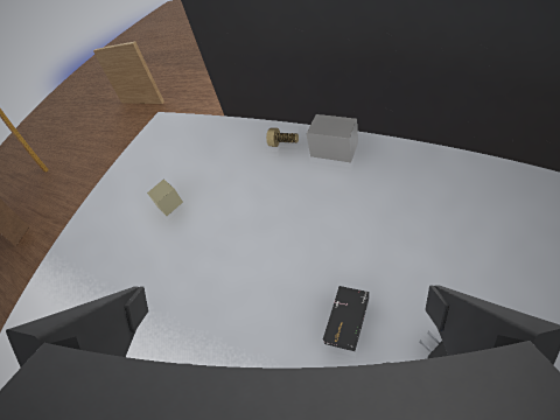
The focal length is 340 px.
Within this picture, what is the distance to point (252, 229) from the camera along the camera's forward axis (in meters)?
0.452

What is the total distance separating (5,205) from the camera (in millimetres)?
1842

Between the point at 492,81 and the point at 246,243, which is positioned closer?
the point at 246,243

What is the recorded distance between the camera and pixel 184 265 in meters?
0.438

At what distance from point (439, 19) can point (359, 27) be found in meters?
0.154

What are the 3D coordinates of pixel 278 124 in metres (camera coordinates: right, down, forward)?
(-0.003, -0.148, 0.578)

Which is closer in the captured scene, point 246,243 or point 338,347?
point 338,347

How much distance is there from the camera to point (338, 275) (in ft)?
1.264

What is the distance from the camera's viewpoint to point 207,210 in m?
0.489

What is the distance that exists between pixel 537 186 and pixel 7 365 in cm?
85.4

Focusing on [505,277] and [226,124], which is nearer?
[505,277]

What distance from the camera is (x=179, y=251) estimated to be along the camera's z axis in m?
0.454

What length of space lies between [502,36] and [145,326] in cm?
72.5

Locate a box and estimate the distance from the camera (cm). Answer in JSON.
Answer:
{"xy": [347, 319], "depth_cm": 32.8}

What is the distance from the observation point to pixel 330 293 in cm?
37.4

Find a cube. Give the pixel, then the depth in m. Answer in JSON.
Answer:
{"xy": [165, 197], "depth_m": 0.479}

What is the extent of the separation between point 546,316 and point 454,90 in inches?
18.71

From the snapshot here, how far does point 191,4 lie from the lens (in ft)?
2.196

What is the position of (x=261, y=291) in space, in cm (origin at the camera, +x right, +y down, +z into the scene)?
(-2.1, 9.5, 39.4)

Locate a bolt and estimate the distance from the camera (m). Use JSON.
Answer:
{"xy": [280, 138], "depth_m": 0.525}
